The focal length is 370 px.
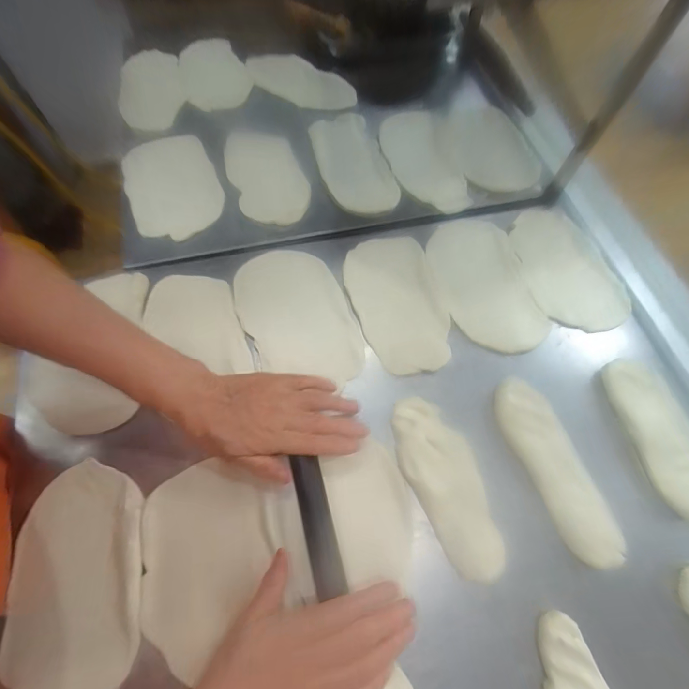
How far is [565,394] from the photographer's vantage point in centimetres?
42.5

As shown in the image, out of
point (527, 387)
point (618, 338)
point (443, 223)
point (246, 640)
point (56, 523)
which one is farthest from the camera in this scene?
point (443, 223)

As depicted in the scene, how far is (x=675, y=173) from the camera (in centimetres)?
166.0

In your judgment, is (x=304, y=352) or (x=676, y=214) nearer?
(x=304, y=352)

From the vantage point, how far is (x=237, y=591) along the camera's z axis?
0.32 m

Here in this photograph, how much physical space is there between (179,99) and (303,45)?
23.0cm

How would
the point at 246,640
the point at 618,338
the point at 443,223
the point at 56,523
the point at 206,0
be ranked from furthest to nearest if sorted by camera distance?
the point at 206,0 > the point at 443,223 > the point at 618,338 > the point at 56,523 > the point at 246,640

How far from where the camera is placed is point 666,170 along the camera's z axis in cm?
167.0

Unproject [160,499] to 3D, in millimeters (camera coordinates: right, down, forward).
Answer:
(-163, 137, 331)

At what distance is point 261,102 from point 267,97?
0.01 metres

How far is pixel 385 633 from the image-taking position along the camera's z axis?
28.7cm

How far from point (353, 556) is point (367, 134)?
577mm

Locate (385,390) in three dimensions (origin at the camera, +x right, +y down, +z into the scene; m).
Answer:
(0.044, 0.050, 0.404)

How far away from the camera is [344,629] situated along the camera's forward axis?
0.923ft

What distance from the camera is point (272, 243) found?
481 millimetres

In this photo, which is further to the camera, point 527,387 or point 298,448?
point 527,387

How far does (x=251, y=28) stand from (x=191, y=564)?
0.78 meters

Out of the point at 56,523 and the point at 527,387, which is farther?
the point at 527,387

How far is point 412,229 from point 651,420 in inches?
13.62

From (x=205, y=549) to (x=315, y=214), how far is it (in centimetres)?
40.3

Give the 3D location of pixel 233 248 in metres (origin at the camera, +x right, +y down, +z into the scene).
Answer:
(-0.139, -0.120, 0.468)

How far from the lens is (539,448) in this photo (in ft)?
1.23

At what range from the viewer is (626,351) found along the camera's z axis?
43.3cm
